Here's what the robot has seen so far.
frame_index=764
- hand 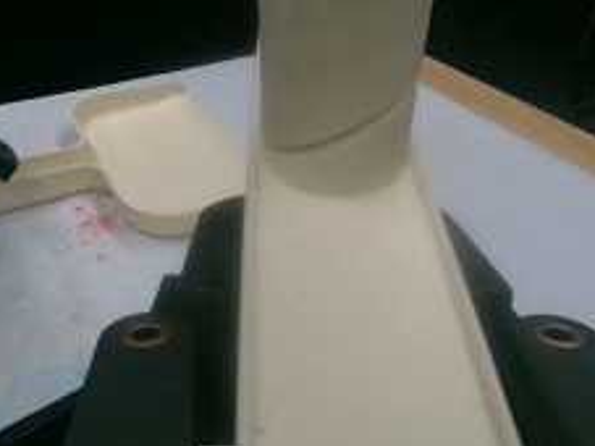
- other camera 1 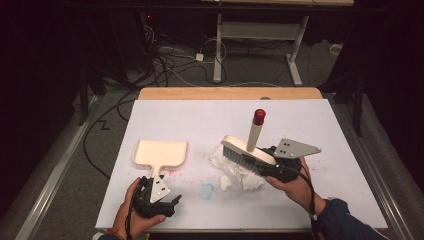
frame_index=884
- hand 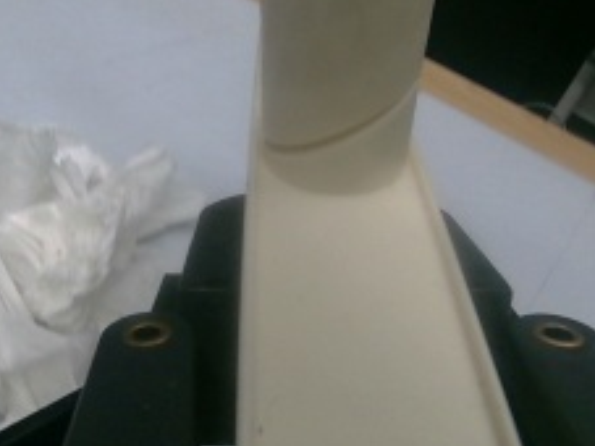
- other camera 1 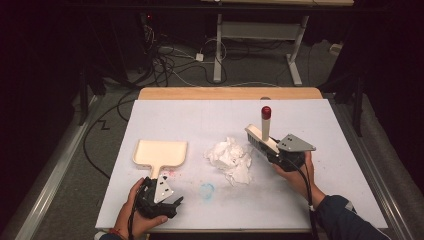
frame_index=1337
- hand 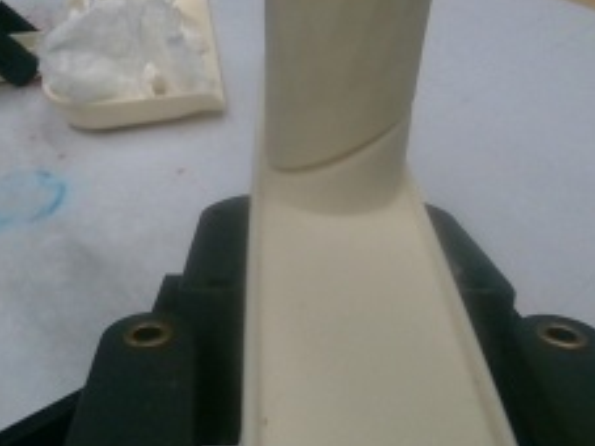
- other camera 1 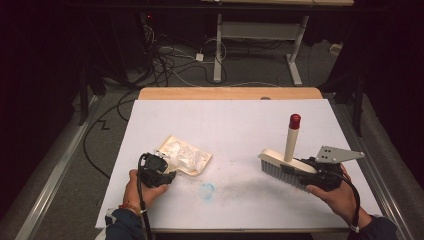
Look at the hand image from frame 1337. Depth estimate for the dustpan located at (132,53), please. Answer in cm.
32.0 cm
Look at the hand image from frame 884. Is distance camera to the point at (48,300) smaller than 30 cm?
yes
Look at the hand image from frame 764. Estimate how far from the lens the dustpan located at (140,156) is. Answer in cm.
39.7 cm
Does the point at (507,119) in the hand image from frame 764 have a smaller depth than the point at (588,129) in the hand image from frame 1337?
no
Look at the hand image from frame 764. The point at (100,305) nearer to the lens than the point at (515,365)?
no
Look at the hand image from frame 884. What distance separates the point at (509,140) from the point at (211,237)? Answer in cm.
29.6 cm
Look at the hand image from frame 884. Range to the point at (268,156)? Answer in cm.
10.6 cm
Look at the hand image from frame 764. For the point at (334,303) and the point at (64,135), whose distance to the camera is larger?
the point at (64,135)
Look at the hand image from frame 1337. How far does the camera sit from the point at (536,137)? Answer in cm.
31.2 cm
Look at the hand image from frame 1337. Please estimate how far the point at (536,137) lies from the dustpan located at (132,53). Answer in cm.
22.8 cm
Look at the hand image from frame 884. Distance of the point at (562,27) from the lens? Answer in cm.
149.7 cm
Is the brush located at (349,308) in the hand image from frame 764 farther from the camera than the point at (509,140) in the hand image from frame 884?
no
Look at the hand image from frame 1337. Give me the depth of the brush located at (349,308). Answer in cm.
8.0 cm
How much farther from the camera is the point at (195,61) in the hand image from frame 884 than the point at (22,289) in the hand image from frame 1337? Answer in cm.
7.8 cm
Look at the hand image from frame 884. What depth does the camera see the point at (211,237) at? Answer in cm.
9.4 cm
